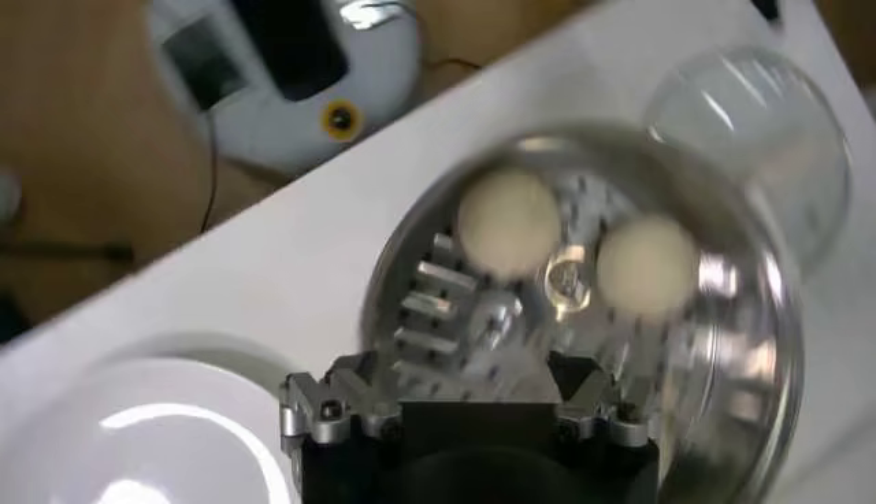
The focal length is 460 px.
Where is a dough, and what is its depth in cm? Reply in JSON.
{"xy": [509, 222], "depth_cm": 30.4}
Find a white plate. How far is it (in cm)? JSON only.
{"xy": [156, 434], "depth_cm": 43.7}
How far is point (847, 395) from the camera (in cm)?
54.6
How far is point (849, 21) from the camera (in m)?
1.354
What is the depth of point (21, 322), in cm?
118.3
